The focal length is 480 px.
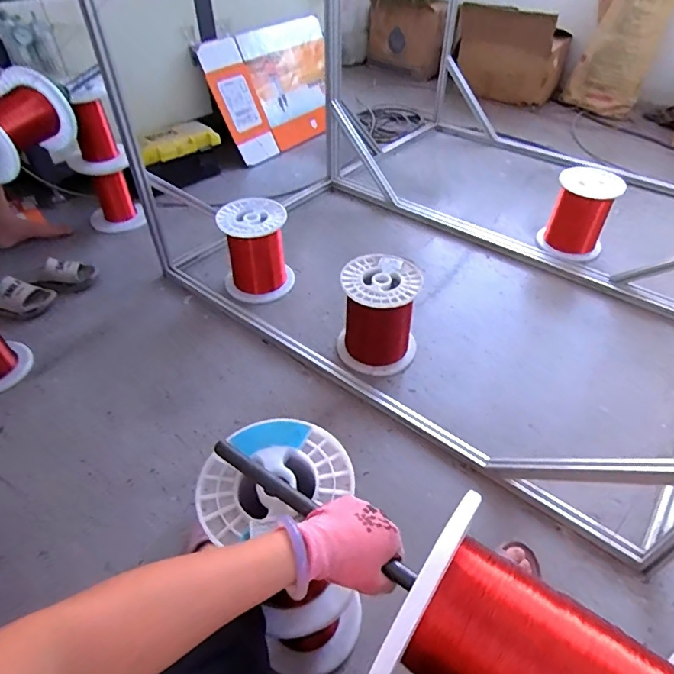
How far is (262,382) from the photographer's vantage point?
1174mm

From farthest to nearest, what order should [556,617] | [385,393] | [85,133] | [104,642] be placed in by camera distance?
1. [85,133]
2. [385,393]
3. [556,617]
4. [104,642]

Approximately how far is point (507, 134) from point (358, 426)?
5.838 feet

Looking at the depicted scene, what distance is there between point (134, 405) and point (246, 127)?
129.6cm

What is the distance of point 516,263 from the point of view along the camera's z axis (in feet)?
5.126

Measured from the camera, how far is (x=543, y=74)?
2453mm

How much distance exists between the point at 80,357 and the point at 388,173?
130.5cm

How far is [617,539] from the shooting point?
0.907m

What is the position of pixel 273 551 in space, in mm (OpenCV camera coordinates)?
(-52, 176, 391)

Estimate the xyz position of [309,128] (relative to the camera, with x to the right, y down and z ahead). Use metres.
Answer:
(-0.121, -0.920, 2.109)

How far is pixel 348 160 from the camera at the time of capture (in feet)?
6.176

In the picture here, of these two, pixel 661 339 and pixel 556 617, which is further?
pixel 661 339

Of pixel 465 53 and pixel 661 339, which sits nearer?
pixel 661 339

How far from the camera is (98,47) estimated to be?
1.055 metres

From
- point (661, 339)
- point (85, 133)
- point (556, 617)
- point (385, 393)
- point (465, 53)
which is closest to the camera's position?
point (556, 617)

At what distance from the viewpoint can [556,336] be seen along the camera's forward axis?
1.379 m

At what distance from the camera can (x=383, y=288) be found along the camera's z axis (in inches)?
44.06

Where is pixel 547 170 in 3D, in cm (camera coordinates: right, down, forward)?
(89.5, -70.6, 201.6)

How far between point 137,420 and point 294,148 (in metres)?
1.454

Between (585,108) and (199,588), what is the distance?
283.8cm

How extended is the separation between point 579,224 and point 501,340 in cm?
52.0

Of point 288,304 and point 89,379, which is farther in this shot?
point 288,304

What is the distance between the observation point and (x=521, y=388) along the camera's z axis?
1222 mm
